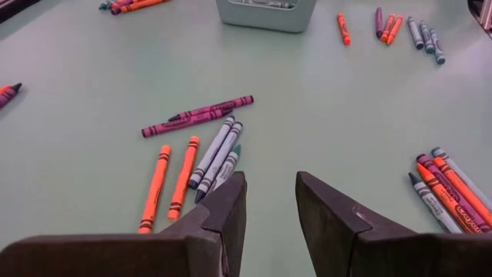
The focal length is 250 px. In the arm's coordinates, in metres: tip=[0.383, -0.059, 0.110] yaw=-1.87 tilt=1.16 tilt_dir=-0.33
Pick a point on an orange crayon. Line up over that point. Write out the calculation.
Orange crayon: at (187, 168)
Going straight down, the gripper lands at: (253, 268)
Error right in the picture: about -0.059 m
Error up in the picture: about 0.077 m
Picture right, in the arm's axes = (cos(yaw), sin(yaw)) = (cos(-1.87), sin(-1.87)) = (-0.295, -0.956)
Picture up, in the arm's axes = (-sin(yaw), cos(yaw)) = (0.956, -0.295)
Move = error right * picture right + error up * picture up = -0.059 * (-0.295, -0.956) + 0.077 * (0.956, -0.295) = (0.091, 0.034) m
Goal = tip + move = (0.383, -0.059) + (0.091, 0.034) = (0.474, -0.025) m
Length of the move = sqrt(0.091^2 + 0.034^2) = 0.097 m
Lined up before moving (within 0.02 m)? 0.097 >= 0.02, so no
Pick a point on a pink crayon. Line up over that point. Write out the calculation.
Pink crayon: at (424, 161)
Going straight down, the gripper lands at: (253, 268)
Error right in the picture: about 0.157 m
Error up in the picture: about 0.087 m
Picture right, in the arm's axes = (cos(yaw), sin(yaw)) = (cos(-1.87), sin(-1.87)) = (-0.295, -0.956)
Picture up, in the arm's axes = (-sin(yaw), cos(yaw)) = (0.956, -0.295)
Move = error right * picture right + error up * picture up = 0.157 * (-0.295, -0.956) + 0.087 * (0.956, -0.295) = (0.037, -0.176) m
Goal = tip + move = (0.383, -0.059) + (0.037, -0.176) = (0.420, -0.235) m
Length of the move = sqrt(0.037^2 + (-0.176)^2) = 0.180 m
Lined up before moving (within 0.02 m)? 0.180 >= 0.02, so no
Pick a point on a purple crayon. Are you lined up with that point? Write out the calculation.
Purple crayon: at (166, 127)
Going straight down, the gripper lands at: (253, 268)
Error right in the picture: about -0.089 m
Error up in the picture: about 0.126 m
Picture right, in the arm's axes = (cos(yaw), sin(yaw)) = (cos(-1.87), sin(-1.87)) = (-0.295, -0.956)
Picture up, in the arm's axes = (-sin(yaw), cos(yaw)) = (0.956, -0.295)
Move = error right * picture right + error up * picture up = -0.089 * (-0.295, -0.956) + 0.126 * (0.956, -0.295) = (0.147, 0.048) m
Goal = tip + move = (0.383, -0.059) + (0.147, 0.048) = (0.530, -0.011) m
Length of the move = sqrt(0.147^2 + 0.048^2) = 0.155 m
Lined up (within 0.02 m)? 0.155 >= 0.02, so no
